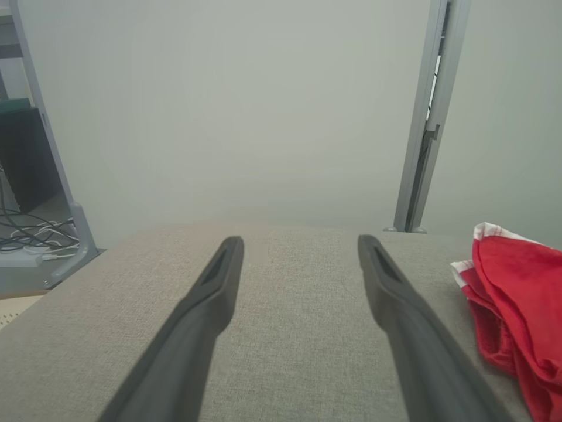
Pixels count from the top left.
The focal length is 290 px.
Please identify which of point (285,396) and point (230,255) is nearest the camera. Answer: point (230,255)
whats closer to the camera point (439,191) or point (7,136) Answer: point (439,191)
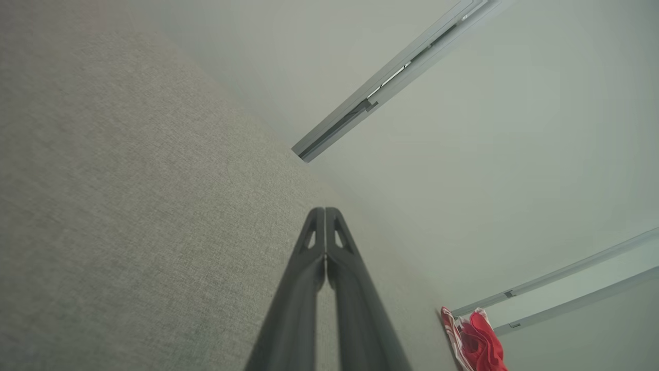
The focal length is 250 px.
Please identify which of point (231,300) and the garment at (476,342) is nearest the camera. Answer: point (231,300)
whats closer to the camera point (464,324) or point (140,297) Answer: point (140,297)
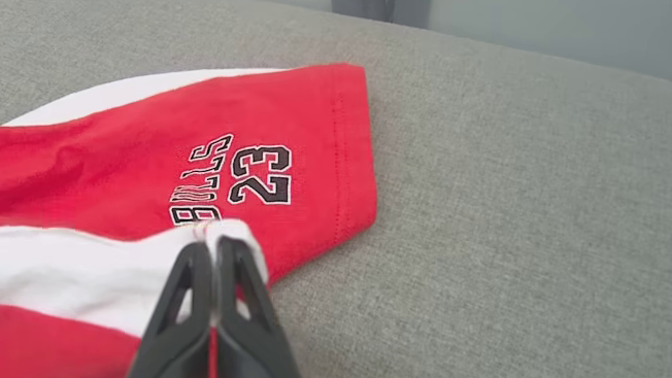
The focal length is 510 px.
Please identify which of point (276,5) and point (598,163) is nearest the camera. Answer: point (598,163)
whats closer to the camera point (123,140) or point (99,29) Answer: point (123,140)
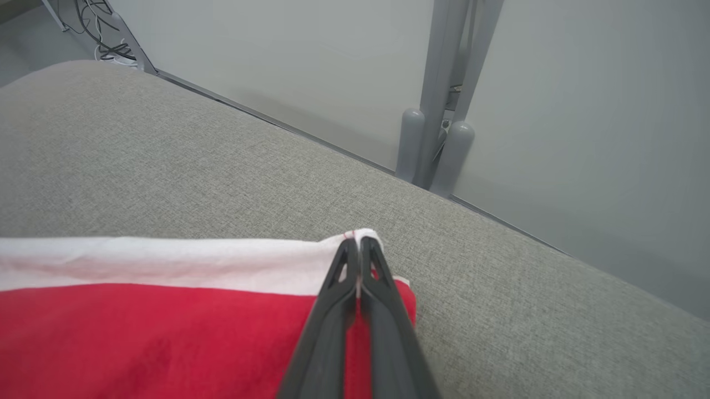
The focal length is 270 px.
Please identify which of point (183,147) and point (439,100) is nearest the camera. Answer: point (183,147)
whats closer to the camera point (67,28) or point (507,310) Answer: point (507,310)
